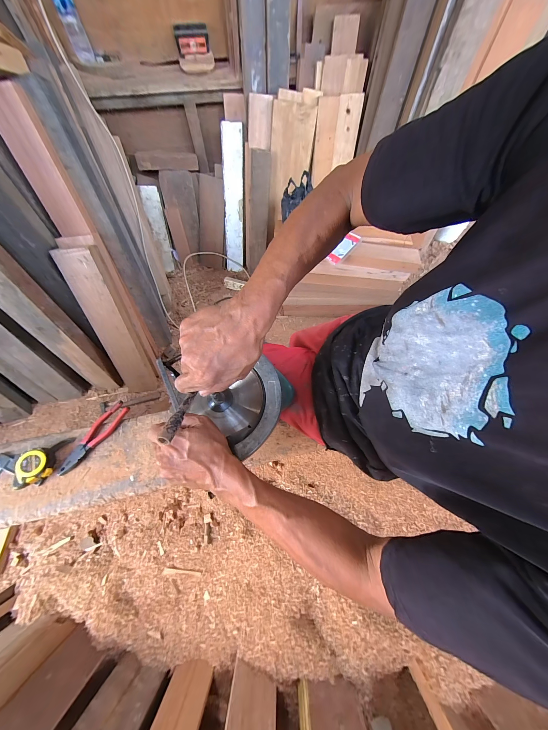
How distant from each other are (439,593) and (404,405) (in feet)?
0.61

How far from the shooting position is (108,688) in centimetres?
58.0

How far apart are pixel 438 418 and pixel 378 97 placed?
1576 millimetres

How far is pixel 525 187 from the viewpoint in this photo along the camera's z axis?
6.53 inches

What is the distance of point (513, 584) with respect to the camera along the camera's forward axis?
0.17 m

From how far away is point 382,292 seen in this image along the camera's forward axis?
4.112 feet

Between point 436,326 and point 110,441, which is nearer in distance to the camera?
point 436,326

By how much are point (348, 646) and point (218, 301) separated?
1.47 metres

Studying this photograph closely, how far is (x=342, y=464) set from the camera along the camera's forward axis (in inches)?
28.22

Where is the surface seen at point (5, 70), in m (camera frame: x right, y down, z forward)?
(-0.685, -0.753, 0.612)

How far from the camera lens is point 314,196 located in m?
0.30

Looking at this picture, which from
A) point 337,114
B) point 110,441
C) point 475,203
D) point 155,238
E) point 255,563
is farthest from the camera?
point 155,238

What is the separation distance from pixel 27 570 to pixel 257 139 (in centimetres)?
195.2

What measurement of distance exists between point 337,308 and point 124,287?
3.501 feet

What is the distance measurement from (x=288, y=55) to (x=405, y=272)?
1.12 meters

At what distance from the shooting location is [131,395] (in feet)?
3.98

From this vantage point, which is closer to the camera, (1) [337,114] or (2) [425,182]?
(2) [425,182]

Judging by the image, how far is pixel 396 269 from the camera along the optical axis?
1.14m

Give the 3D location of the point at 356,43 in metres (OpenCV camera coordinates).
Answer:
(0.407, -1.584, 1.179)

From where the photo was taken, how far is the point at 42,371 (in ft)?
3.36

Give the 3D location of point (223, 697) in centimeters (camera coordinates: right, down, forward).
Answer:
(-12.5, 82.4, 59.4)

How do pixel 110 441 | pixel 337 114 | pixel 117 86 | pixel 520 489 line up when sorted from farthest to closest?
pixel 337 114, pixel 117 86, pixel 110 441, pixel 520 489

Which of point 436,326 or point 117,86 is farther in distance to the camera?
point 117,86
